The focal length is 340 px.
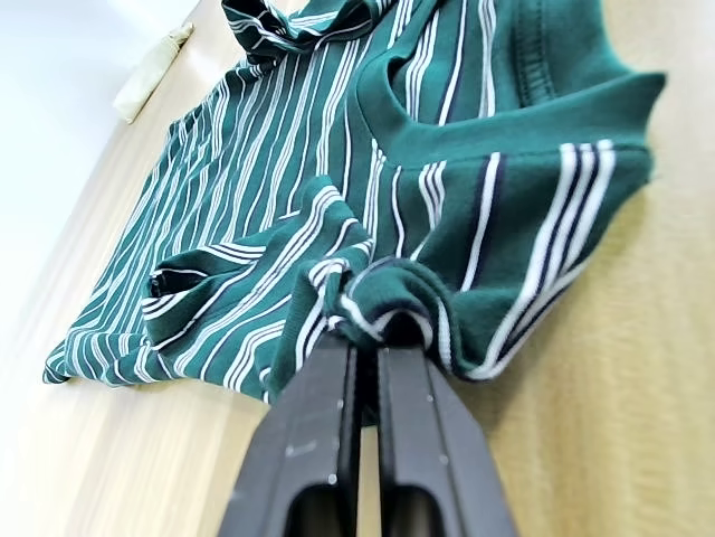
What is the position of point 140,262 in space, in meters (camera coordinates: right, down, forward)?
(-0.222, -0.028, 0.339)

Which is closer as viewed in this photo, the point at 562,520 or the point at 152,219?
the point at 562,520

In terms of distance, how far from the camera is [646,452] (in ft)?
0.281

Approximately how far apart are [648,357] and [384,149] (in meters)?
0.125

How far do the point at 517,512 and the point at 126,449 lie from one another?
25.4cm

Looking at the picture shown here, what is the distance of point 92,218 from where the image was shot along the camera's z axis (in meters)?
0.558

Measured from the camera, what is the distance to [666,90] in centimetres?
11.0

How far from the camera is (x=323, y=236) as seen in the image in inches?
6.20

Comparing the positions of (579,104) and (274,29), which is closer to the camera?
(579,104)

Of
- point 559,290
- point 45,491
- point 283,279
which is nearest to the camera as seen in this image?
point 559,290

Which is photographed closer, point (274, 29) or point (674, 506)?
point (674, 506)

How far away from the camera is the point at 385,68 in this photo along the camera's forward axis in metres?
0.167

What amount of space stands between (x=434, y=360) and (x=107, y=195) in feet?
2.199

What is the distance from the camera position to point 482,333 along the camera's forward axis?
0.306 ft

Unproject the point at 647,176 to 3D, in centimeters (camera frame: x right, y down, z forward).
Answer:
(8.5, -3.4, 10.0)

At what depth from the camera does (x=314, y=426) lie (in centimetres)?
6.1

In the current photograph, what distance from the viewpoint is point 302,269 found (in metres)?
0.121

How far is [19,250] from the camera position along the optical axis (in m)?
0.602

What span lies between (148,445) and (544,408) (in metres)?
0.236

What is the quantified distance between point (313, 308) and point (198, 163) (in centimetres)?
32.8

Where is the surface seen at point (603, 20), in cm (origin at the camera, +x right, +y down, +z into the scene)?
(8.8, -9.8, 12.2)

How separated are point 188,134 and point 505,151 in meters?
0.432

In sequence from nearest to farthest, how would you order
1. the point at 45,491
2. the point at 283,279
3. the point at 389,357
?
the point at 389,357
the point at 283,279
the point at 45,491
